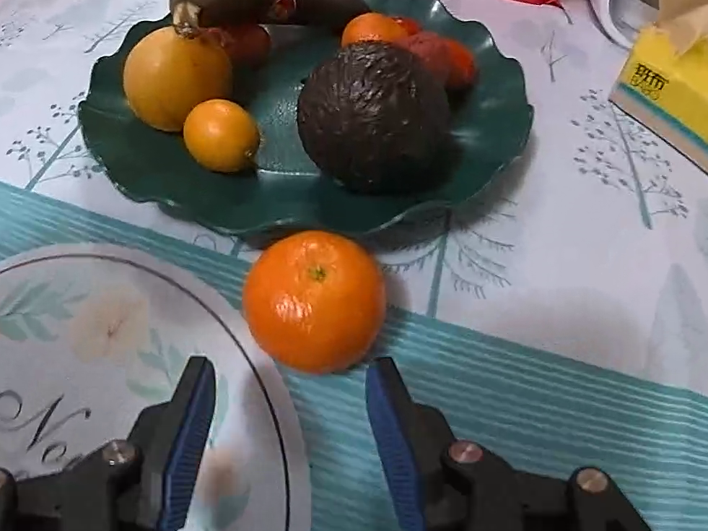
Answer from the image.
### Sweeping your gaze from the left side of the picture, which of the dark avocado located at (372, 116) or the small orange citrus located at (221, 136) would you notice later?
the dark avocado

### If a robot correctly reported which side of the yellow round fruit located at (176, 85) the loose orange mandarin located at (313, 298) is on, what did it report, left or right?
right

### With col = int(2 * x / width), which index would the yellow round fruit located at (176, 85) get, column 0 or column 1?
column 0

### Dragging both straight at the camera, does the loose orange mandarin located at (313, 298) reach it before the yellow round fruit located at (176, 85)?
yes

### Should a person facing the camera turn left to look at the small orange citrus located at (221, 136)?
no

